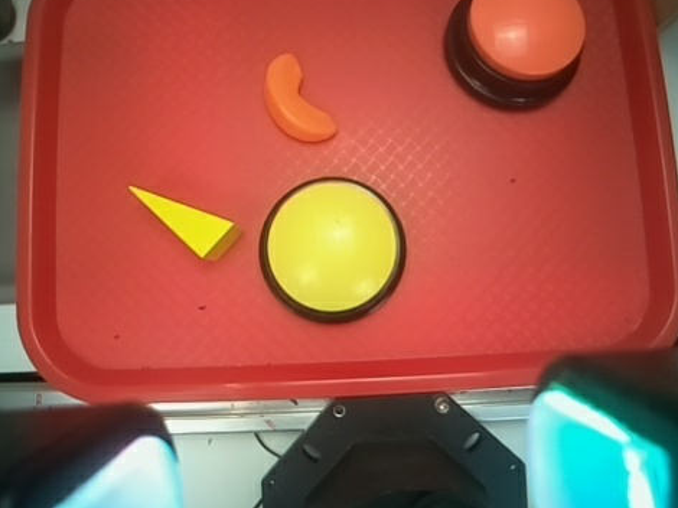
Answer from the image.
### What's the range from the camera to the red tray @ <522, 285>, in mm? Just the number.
289

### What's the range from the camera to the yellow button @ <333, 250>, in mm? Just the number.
259

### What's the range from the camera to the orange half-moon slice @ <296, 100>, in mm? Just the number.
287

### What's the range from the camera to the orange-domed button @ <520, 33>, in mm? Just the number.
265

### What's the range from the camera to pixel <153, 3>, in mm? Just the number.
312

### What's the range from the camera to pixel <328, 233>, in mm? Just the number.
259

